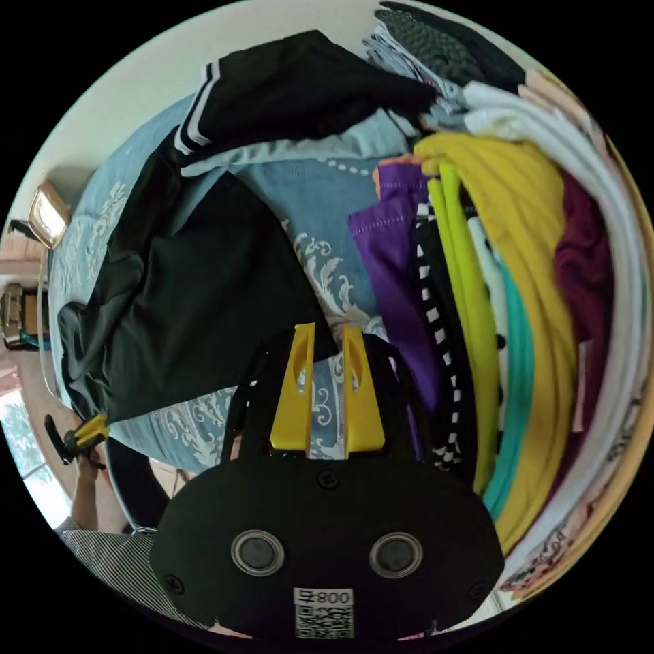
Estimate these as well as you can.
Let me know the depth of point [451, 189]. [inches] 3.4in.
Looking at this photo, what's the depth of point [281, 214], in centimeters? 19.2cm.
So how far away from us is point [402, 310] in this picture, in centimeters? 15.2cm.
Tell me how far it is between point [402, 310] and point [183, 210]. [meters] 0.318m.
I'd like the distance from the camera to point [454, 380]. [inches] 5.2in.
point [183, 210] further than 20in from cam Nope.
